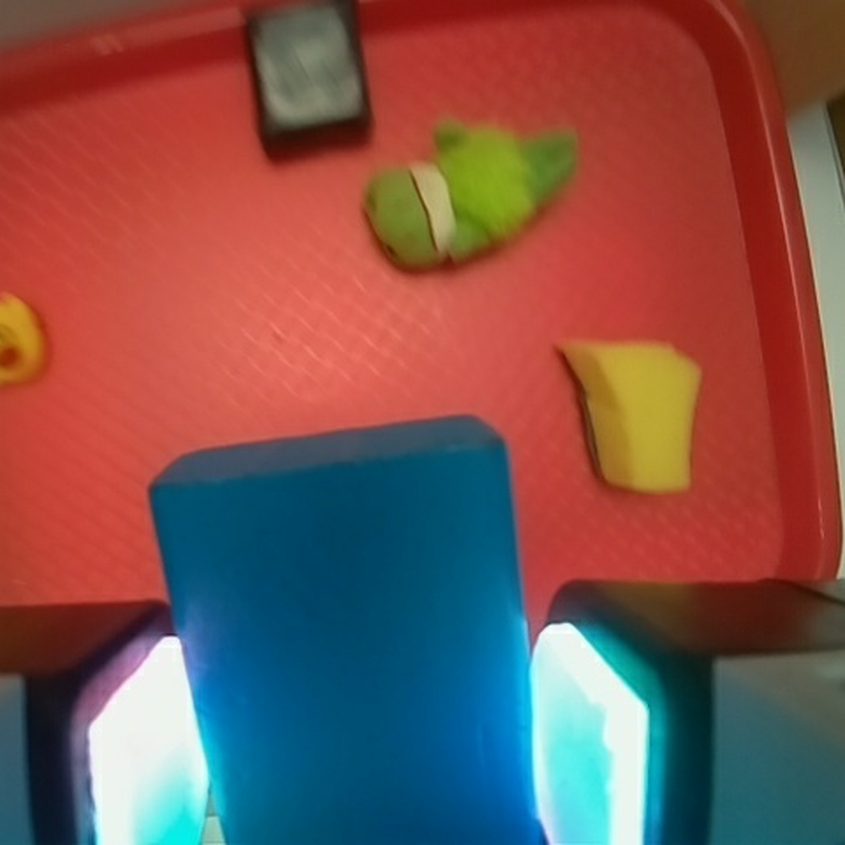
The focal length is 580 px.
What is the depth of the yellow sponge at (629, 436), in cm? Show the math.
True size ~ 5.4 cm
Opposite edges: (629, 342), (629, 488)
Size in pixels = 488 - 342 = 146 px
Distance from the camera = focal length * true size / size in pixels = 580 * 5.4 / 146 = 21.5 cm
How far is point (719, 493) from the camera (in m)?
0.24
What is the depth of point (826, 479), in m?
0.22
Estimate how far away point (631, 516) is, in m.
0.24
